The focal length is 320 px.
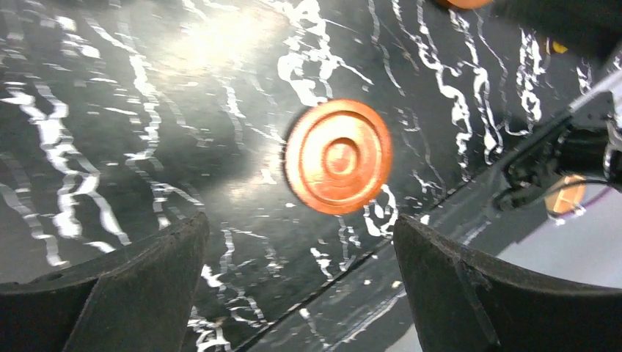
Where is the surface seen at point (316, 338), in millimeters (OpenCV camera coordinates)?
(12, 174, 344)

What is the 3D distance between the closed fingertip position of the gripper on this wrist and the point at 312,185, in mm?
151

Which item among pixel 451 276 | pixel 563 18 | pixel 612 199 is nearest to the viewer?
pixel 451 276

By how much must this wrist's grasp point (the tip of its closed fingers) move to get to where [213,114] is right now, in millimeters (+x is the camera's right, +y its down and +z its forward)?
(-74, -72, 113)

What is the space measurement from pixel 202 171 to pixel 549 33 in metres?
0.264

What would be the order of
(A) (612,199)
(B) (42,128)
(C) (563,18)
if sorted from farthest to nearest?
(A) (612,199) → (B) (42,128) → (C) (563,18)

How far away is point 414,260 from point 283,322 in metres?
0.244

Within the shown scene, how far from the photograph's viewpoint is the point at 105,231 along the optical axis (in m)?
0.251

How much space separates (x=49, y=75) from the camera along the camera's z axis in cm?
22.0

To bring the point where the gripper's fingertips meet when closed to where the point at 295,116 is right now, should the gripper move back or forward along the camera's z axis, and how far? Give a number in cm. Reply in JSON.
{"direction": "forward", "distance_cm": 13.8}

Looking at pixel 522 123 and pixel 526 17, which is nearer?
pixel 526 17

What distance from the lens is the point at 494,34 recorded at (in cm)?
34.6

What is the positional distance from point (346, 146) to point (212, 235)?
0.489ft

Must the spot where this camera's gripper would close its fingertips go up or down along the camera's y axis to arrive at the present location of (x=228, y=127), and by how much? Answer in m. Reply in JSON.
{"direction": "up", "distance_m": 0.061}

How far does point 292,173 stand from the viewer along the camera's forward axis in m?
0.289

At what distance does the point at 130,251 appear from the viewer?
0.307 ft

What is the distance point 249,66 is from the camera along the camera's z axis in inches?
10.43

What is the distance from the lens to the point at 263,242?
29.9 centimetres

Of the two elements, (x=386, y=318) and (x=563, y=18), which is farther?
(x=386, y=318)

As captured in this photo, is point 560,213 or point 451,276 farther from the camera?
point 560,213

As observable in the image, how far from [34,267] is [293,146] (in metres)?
0.224

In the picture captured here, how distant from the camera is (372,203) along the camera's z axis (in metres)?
0.333

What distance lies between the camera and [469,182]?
1.240 feet

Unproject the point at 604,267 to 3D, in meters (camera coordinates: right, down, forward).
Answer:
(0.482, 0.142, 0.505)

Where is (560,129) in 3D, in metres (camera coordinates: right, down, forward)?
(0.327, -0.064, 0.401)

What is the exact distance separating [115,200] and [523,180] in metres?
0.450

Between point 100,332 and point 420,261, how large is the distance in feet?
0.319
